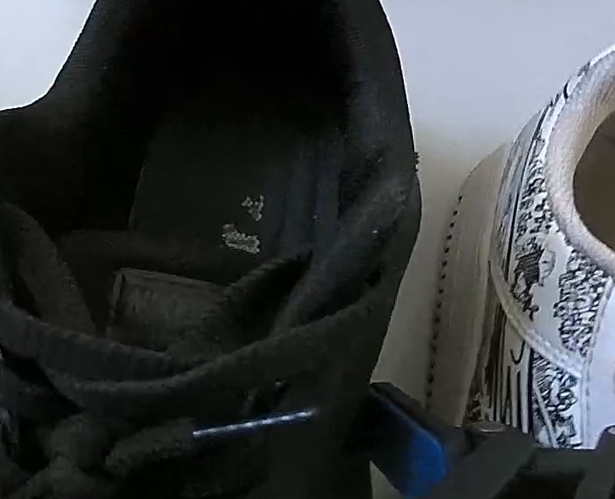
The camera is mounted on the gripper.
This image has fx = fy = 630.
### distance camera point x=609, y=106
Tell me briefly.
Roughly 15.8 centimetres from the viewpoint.

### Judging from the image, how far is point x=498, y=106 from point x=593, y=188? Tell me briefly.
Roughly 8.3 centimetres in a straight line.

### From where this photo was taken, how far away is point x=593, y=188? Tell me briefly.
Approximately 20.8 centimetres.

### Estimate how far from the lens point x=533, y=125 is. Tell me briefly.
Its depth is about 17.9 centimetres.

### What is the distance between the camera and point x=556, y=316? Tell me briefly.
Maybe 13.7 centimetres.

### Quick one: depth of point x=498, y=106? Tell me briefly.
Somewhere near 27.7 centimetres.

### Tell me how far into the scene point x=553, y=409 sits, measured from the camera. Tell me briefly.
It's about 13.3 centimetres away.

